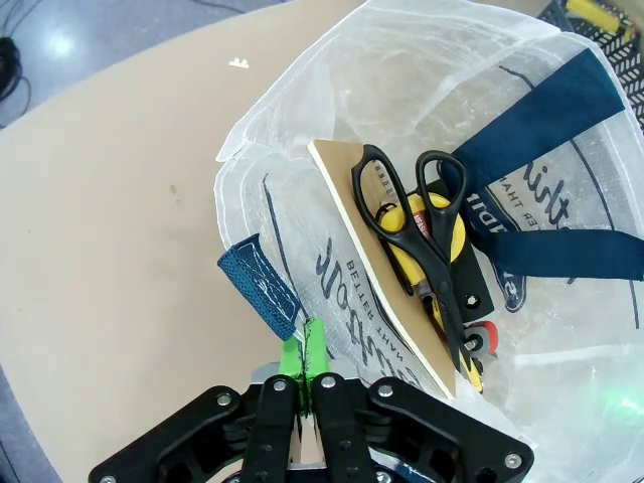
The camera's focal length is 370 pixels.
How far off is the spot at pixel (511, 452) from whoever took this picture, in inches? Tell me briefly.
From the lens, the spot at pixel (511, 452) is about 2.8 in away.
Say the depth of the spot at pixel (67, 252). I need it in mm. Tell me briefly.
The spot at pixel (67, 252) lies at roughly 330 mm from the camera.
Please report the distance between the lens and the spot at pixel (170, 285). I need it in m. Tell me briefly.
Seen from the camera, the spot at pixel (170, 285) lies at a depth of 0.342 m.
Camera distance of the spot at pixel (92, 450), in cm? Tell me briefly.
Relative to the camera, the spot at pixel (92, 450) sits at a depth of 33.1 cm.
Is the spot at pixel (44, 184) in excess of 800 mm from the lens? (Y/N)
N.
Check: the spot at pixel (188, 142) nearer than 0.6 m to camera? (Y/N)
Y.
